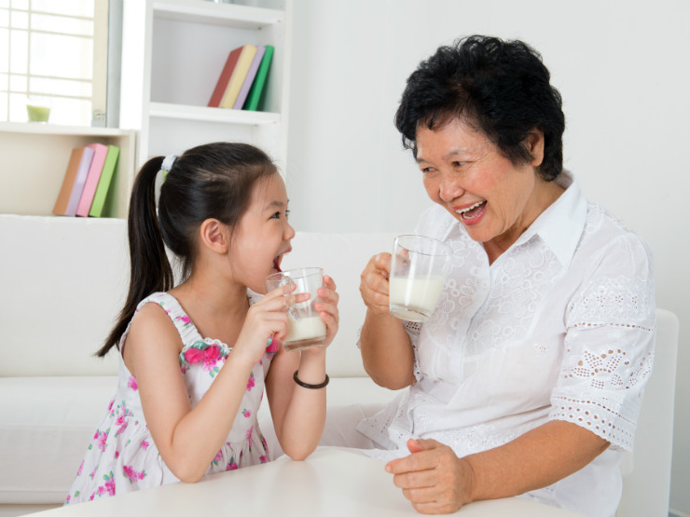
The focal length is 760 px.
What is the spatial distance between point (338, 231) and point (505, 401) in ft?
9.30

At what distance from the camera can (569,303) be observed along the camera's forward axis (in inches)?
50.4

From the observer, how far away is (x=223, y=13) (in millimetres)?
3510

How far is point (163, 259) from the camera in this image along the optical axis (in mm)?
1467

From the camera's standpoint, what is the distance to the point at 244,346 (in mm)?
1112

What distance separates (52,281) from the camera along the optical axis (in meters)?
2.28

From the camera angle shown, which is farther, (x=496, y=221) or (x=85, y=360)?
(x=85, y=360)

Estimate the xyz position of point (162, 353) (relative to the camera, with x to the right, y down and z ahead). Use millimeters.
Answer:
(-287, 150, 1189)

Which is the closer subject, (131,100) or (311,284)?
(311,284)

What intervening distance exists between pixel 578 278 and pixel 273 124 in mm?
2581

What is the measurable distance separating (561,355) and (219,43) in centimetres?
293

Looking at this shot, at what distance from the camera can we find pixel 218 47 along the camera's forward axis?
148 inches

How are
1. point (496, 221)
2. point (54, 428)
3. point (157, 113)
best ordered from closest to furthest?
point (496, 221) → point (54, 428) → point (157, 113)

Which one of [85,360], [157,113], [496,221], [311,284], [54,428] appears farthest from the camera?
[157,113]

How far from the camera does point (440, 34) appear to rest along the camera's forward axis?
11.3 ft

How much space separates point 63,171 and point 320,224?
1.35 m

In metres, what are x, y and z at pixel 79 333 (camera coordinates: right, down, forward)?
(-0.81, 0.23, 2.29)

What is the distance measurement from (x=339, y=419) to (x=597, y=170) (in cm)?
119

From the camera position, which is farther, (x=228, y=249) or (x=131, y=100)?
(x=131, y=100)

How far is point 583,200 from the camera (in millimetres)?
1388

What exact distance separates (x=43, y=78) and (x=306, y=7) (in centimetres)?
142

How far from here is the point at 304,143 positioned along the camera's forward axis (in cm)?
412

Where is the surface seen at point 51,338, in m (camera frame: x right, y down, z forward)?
(-0.88, 0.24, 2.26)
